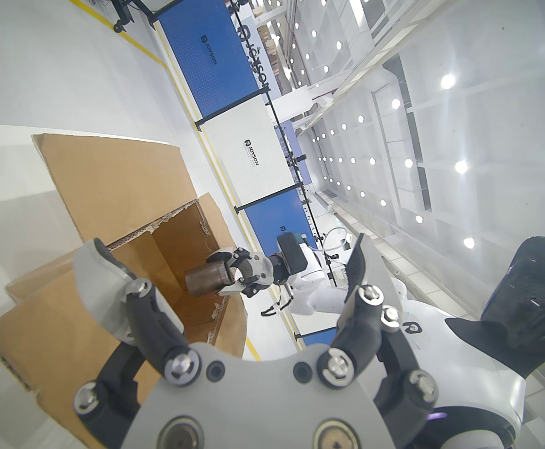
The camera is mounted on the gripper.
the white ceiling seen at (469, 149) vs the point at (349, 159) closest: The white ceiling seen at (469, 149)
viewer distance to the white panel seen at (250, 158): 3.0 meters
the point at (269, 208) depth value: 3.3 meters
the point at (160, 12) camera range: 2.5 meters
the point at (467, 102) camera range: 3.5 meters
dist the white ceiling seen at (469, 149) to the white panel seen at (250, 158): 4.5 meters
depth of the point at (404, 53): 4.2 meters
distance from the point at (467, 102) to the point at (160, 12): 5.4 meters
